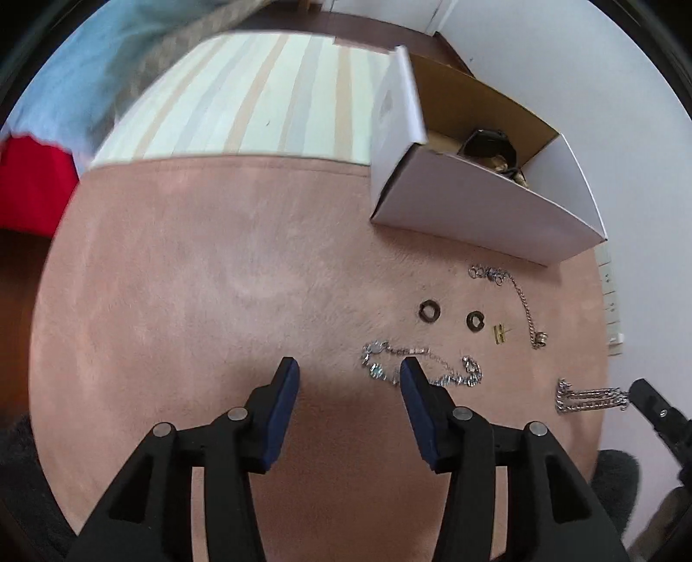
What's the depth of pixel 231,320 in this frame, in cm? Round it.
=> Somewhere near 13 centimetres.
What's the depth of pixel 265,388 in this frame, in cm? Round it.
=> Somewhere near 9 centimetres.
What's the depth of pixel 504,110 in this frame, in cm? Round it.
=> Somewhere near 16 centimetres.
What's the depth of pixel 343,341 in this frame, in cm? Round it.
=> Somewhere near 14 centimetres.
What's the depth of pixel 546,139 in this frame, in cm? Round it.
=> Somewhere near 17 centimetres.
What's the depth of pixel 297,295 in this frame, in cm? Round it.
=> Somewhere near 14 centimetres.
